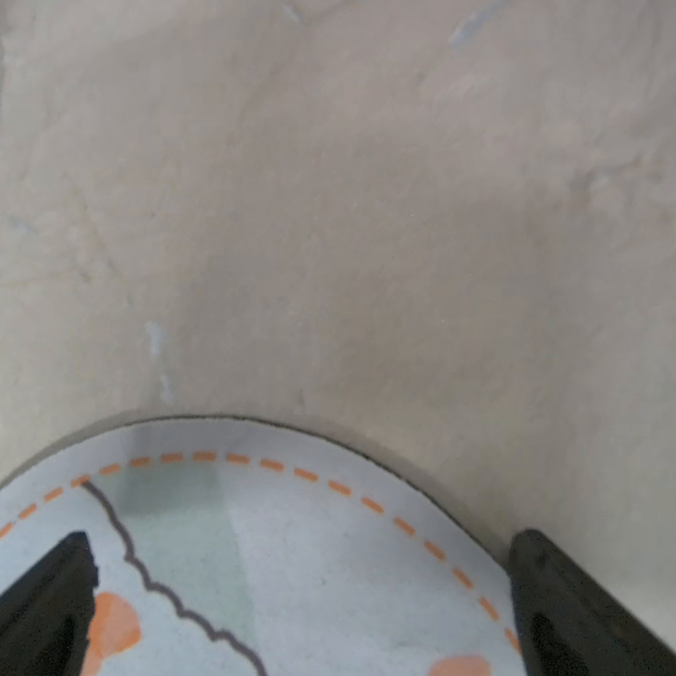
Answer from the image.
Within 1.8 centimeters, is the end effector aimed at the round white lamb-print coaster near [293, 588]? Yep.
